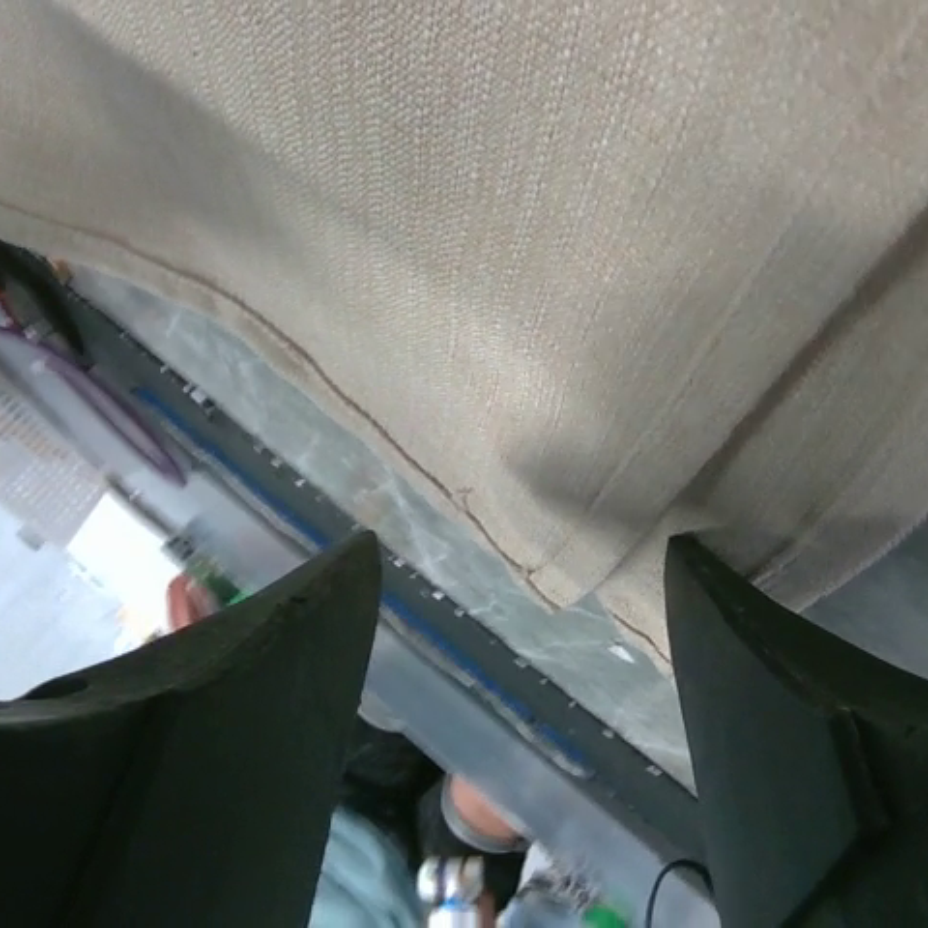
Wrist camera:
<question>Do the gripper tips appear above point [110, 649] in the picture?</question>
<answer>yes</answer>
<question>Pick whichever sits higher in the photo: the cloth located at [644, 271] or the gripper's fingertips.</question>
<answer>the cloth located at [644, 271]</answer>
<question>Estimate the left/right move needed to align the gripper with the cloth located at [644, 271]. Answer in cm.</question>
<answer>1.7 right</answer>
